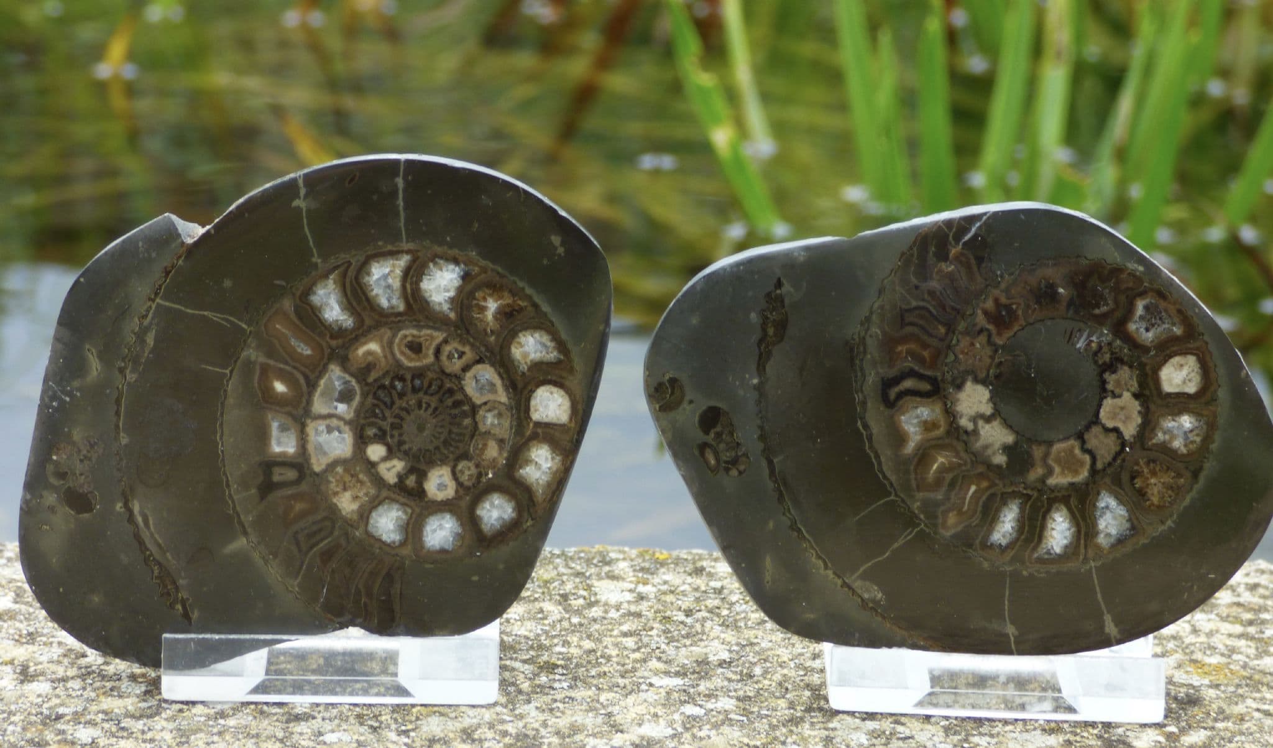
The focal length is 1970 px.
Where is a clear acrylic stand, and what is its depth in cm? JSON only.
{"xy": [1001, 684], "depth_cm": 26.1}
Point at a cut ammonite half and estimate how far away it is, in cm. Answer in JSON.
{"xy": [314, 410], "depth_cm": 25.3}
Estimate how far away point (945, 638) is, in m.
0.26
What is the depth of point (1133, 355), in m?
0.25
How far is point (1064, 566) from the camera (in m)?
0.26
